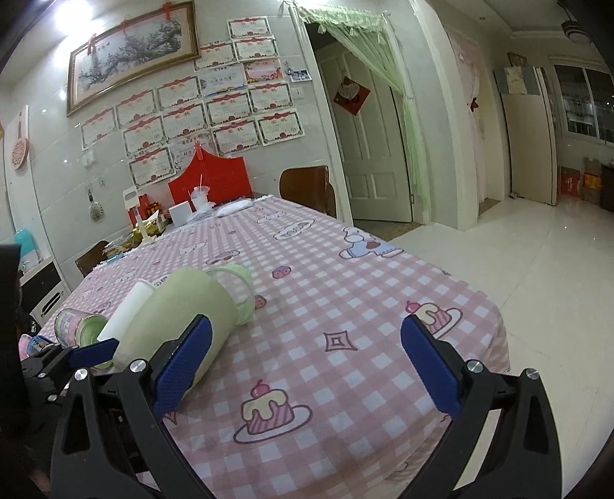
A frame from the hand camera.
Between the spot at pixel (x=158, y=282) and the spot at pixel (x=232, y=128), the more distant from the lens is the spot at pixel (x=232, y=128).
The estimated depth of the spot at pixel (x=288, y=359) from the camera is 0.177 metres.
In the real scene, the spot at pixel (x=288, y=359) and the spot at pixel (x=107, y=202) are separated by 1.497 metres, point to point.
